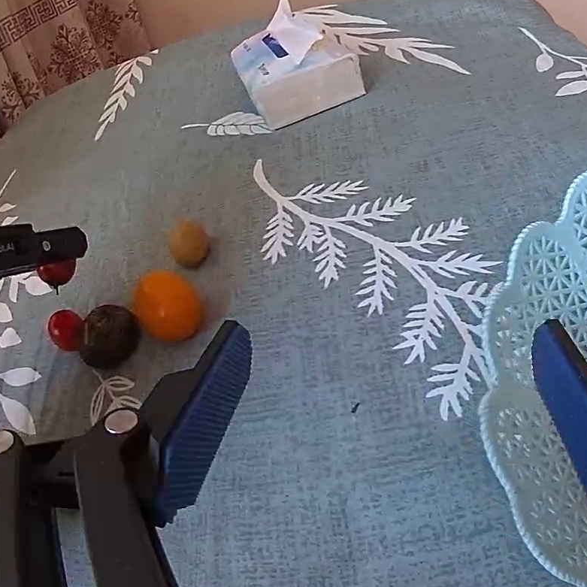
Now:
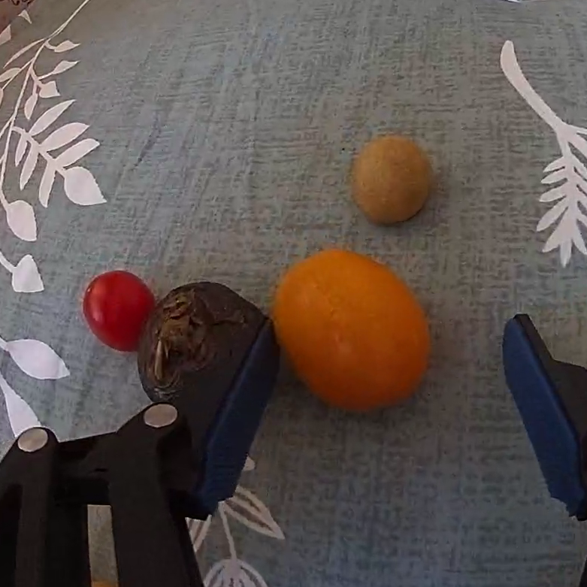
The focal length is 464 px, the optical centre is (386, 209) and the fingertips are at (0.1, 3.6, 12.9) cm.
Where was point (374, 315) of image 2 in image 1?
[174, 296]
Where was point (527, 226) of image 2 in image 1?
[256, 251]
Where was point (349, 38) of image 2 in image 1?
[174, 177]
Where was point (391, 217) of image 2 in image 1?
[189, 262]
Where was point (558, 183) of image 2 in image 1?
[274, 227]
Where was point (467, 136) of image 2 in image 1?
[230, 216]
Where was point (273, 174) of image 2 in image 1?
[137, 257]
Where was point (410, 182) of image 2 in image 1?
[194, 241]
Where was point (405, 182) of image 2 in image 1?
[191, 241]
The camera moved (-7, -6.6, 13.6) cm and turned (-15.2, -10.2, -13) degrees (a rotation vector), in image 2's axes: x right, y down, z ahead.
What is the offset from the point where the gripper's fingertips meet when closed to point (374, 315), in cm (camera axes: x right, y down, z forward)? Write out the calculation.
Match in image 1: (174, 296)
Lens distortion: significant, but it mostly cancels in the depth
With the camera's turn undone = (174, 296) rotated by (15.2, 10.2, 13) degrees = (268, 133)
Parallax in y = 133 - 315 = -182 px
Pixels from centre = 133 - 209 = -76 px
Depth = (focal length * move down - pixels from centre * move ahead) / parallax = (464 * (-6.6) - (-76) * 13.6) / (-182) = (-3062.4 - (-1033.6)) / (-182) = -2028.8 / (-182) = 11.1 cm
Right of the camera = (x - centre x) * depth / focal length = (374 - 386) * 11.1 / 464 = -0.3 cm
Down from the camera = (y - centre y) * depth / focal length = (315 - 209) * 11.1 / 464 = 2.5 cm
Offset = (right, down, depth) - fingertips = (-0.3, 2.5, 11.1) - (0.1, 3.6, 12.9) = (-0.4, -1.1, -1.8) cm
Is that point where the fingertips would close? maybe
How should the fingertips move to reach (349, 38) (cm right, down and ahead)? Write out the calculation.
Match in image 1: (174, 177)
Lens distortion: too large to triangulate
Estimated depth: about 21.1 cm
Right of the camera: about -1.8 cm
Down from the camera: about -8.2 cm
Offset = (right, down, depth) - fingertips = (-1.8, -8.2, 21.1) - (0.1, 3.6, 12.9) = (-1.9, -11.8, 8.2) cm
Is that point where the fingertips would close? no
